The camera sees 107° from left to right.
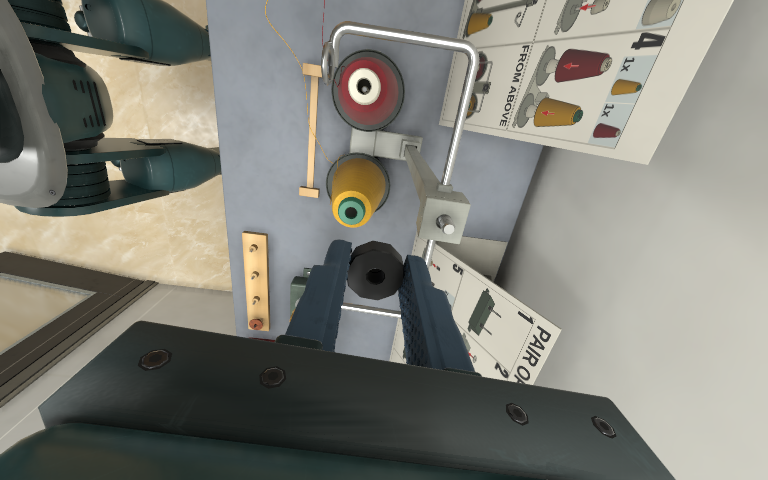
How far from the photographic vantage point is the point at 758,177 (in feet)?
0.76

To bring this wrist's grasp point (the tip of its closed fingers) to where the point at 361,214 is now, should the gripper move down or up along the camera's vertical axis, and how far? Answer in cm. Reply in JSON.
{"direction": "up", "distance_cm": 4.6}

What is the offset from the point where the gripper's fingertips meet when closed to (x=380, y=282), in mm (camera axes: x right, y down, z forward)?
(3, 9, -9)

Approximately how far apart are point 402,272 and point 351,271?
0.082ft

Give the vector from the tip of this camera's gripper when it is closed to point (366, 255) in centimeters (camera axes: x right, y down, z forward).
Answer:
(-0.4, -0.5, -1.5)

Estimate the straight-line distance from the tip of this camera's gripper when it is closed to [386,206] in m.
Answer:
0.41

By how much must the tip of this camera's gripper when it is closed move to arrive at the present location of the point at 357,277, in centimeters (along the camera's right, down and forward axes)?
(-0.9, 0.6, -1.1)

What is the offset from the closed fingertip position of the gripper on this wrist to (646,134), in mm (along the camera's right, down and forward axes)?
(247, -110, 112)

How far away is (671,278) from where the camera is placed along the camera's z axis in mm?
287

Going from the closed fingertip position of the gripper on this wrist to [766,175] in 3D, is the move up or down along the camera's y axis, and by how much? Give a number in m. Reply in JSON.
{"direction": "up", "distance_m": 0.064}

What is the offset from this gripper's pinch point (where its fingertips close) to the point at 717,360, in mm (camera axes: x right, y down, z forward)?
(289, 90, 91)

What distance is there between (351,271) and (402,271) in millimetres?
25

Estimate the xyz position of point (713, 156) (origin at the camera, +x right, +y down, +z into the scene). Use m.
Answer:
(0.306, -0.078, 0.265)

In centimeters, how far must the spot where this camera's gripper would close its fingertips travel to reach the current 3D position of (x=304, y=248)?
47.1

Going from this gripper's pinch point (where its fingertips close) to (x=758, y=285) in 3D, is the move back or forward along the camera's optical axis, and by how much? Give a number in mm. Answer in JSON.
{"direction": "forward", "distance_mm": 72}

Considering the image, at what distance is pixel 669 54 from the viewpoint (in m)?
0.25

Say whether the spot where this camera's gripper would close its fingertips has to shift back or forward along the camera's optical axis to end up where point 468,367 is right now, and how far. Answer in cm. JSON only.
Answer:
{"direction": "back", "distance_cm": 6.6}

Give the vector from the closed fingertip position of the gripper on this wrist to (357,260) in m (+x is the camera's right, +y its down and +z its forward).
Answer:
(-0.008, -0.003, -0.015)

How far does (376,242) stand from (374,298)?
0.095 ft

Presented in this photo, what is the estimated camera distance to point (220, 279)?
1.58 m
